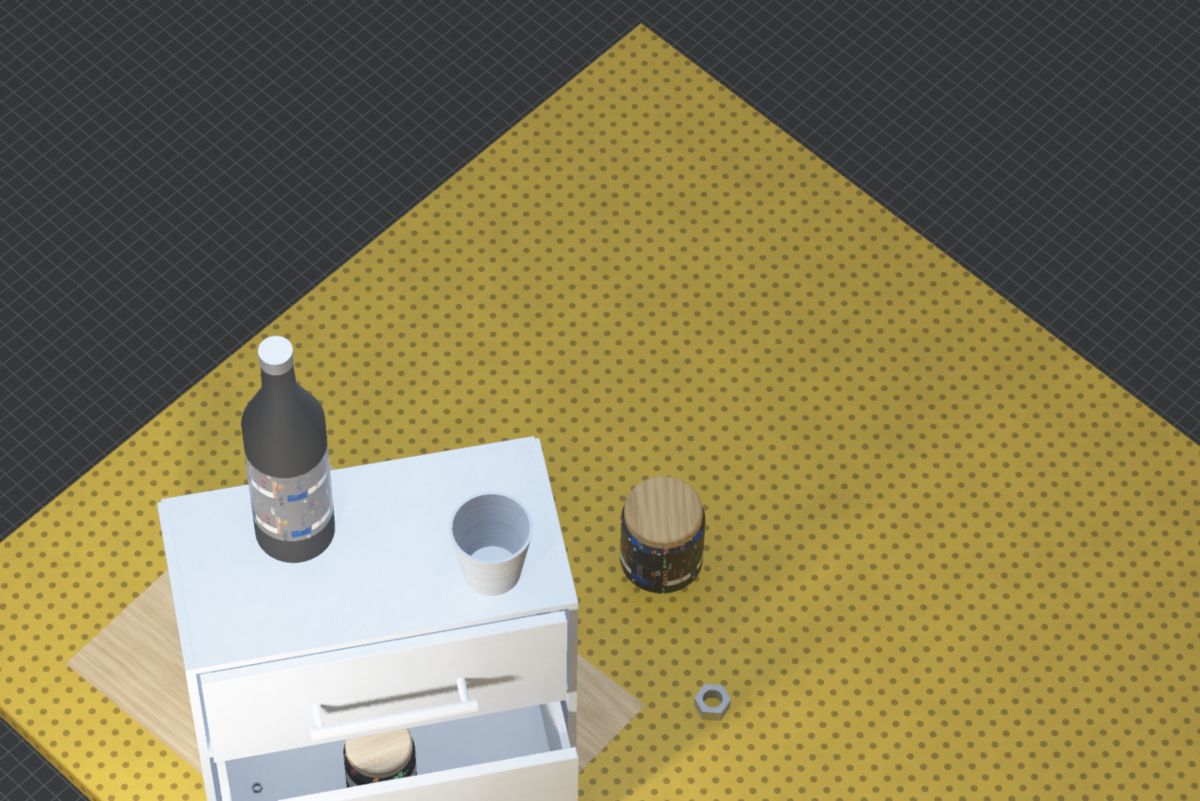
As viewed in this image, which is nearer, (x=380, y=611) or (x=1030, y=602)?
(x=380, y=611)

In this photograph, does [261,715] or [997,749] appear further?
[997,749]

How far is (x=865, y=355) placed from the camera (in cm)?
407.7

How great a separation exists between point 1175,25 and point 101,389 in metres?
1.62

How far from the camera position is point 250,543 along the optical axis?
354.5 centimetres

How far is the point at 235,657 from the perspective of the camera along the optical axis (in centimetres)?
347.8

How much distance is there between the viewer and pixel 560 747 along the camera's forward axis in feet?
12.08

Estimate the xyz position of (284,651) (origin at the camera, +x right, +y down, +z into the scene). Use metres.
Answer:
(-0.291, 0.232, 3.482)

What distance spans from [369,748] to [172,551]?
29.4 cm

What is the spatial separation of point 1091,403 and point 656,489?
513 mm

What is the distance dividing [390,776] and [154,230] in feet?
5.50

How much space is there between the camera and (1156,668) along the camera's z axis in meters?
3.87

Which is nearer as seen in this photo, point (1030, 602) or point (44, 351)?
point (1030, 602)

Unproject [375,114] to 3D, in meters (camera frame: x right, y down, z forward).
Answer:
(-0.315, -0.401, 5.291)

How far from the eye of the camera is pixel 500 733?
12.489 feet

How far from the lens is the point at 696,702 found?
382.7 cm

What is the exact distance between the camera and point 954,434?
13.198 feet
